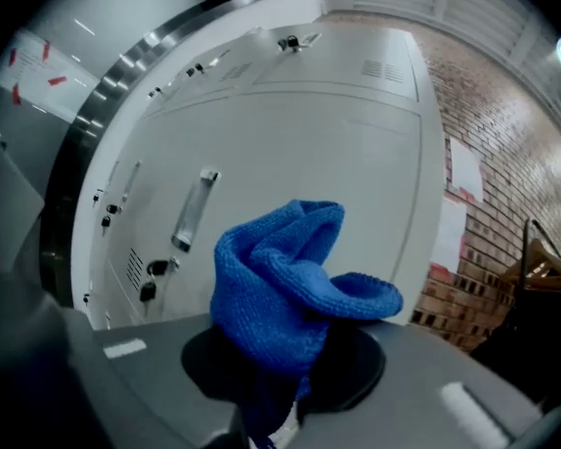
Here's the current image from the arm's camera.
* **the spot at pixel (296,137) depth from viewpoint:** 15 cm
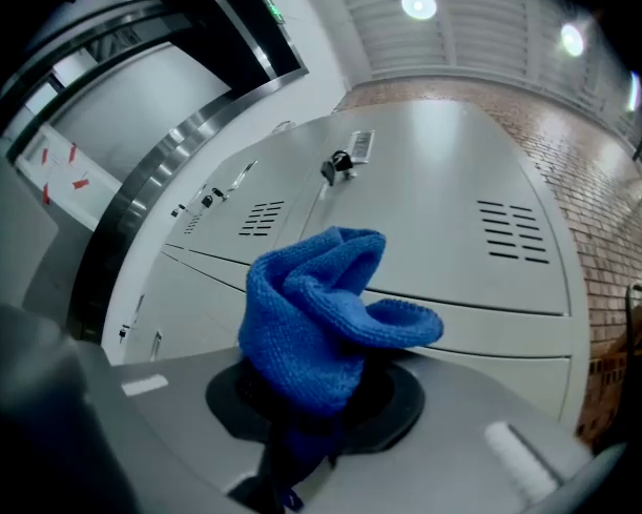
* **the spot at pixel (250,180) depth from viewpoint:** 31 cm
